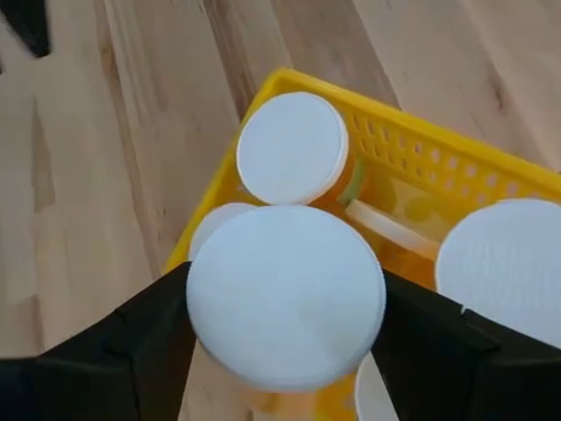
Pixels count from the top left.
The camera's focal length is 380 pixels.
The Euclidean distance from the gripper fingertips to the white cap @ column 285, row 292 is 2.9 centimeters.
